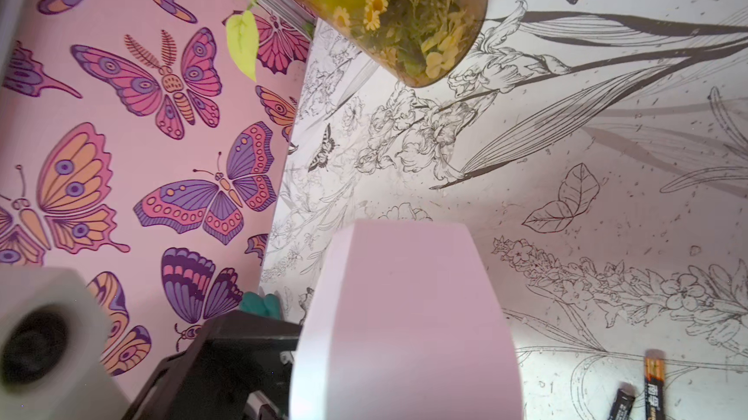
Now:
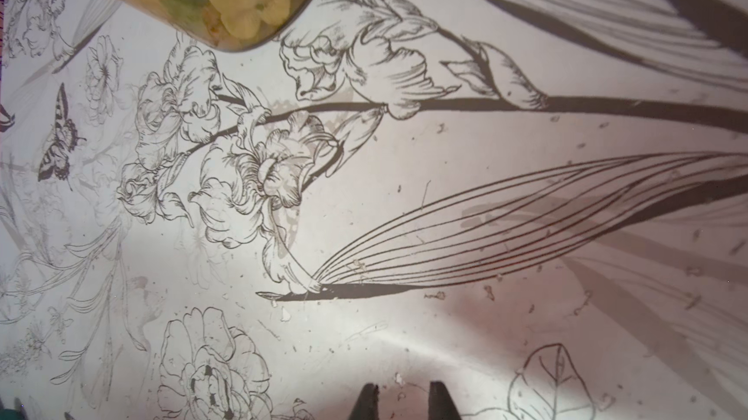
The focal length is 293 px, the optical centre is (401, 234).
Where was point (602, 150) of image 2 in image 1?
[596, 81]
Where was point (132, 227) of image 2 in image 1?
[361, 178]
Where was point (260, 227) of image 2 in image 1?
[433, 157]
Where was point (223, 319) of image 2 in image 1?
[410, 206]
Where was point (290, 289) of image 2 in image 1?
[447, 181]
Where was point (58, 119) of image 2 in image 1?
[324, 140]
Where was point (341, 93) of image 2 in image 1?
[477, 90]
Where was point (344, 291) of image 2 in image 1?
[476, 173]
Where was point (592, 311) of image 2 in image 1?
[596, 145]
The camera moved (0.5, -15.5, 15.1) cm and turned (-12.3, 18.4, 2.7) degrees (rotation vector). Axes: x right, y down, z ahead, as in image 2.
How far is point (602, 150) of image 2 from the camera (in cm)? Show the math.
Match in image 1: (596, 81)
Lens distortion: small, but non-square pixels can throw off triangulation
Depth by eye ≈ 10.5 cm
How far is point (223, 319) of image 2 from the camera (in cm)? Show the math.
Match in image 1: (410, 206)
Lens distortion: small
With the camera's turn undone = (410, 206) rotated by (12.3, -18.4, -2.7) degrees = (308, 139)
Shift in y = 139 - 319 = -180 px
Pixels from centre = 139 - 234 = -95 px
Depth = (focal length · move down - pixels from centre · move ahead) / shift = (293 · (-15.5) - (-95) · 15.1) / (-180) = (-4541.5 - (-1434.5)) / (-180) = -3107 / (-180) = 17.3 cm
